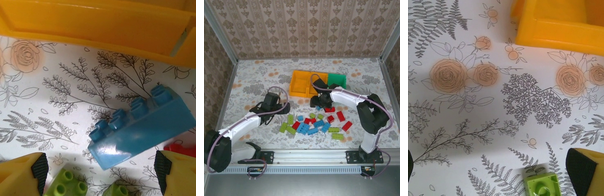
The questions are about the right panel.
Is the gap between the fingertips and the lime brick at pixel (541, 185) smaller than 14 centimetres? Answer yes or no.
yes
